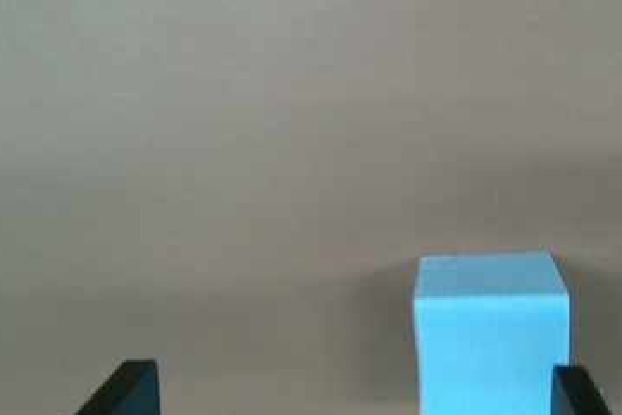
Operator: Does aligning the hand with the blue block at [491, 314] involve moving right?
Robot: yep
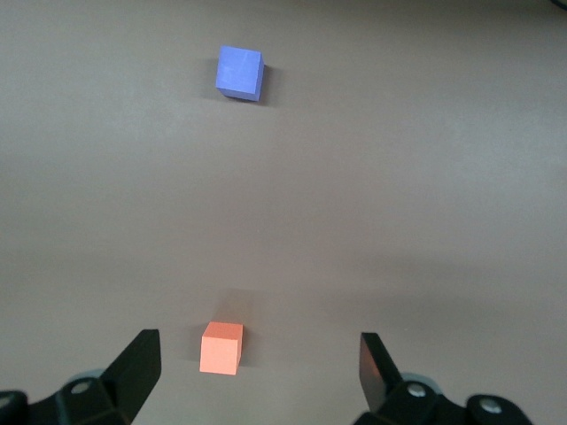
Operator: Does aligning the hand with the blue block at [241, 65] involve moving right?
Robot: nope
